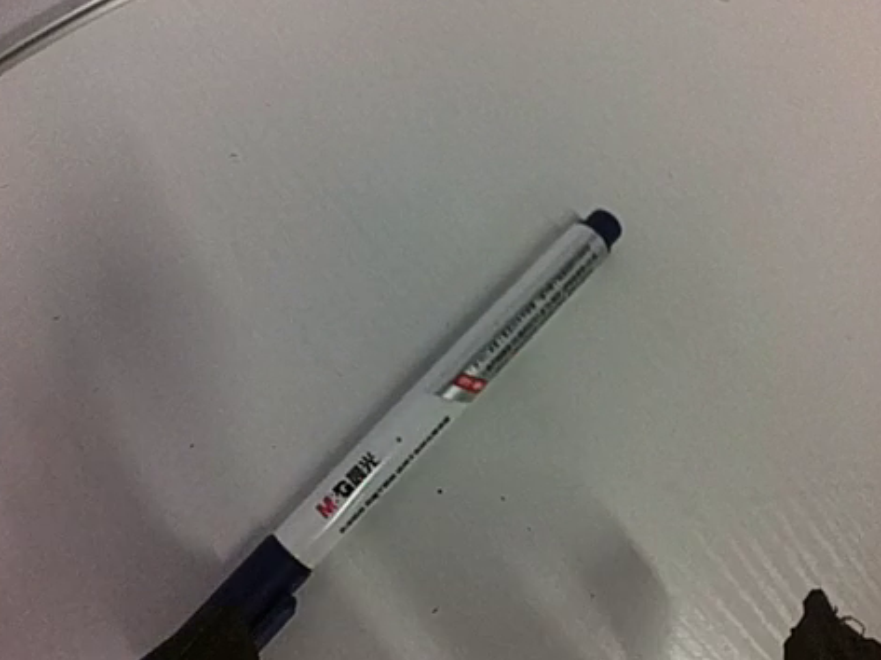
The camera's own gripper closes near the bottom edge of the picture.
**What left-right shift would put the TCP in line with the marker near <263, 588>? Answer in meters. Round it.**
left: 0.05

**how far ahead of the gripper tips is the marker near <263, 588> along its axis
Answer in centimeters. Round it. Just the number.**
1

